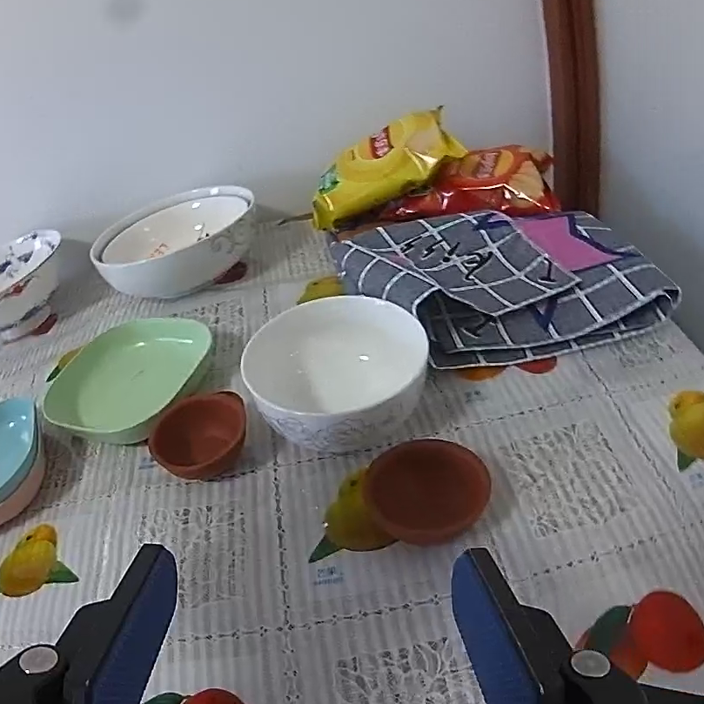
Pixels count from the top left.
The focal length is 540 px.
Not the length, the width: how wide is the brown dish at 426,488? Answer in cm. Number only.
Answer:
7.2
From where this photo was taken, how far away is the white bowl at 335,371? Answer in cm. Number only.
Answer:
39.1
If you measured straight from the brown dish at 426,488 to the white bowl at 335,371 with a ruler, what would you get? Answer in cm. Number only.
Answer:
12.5
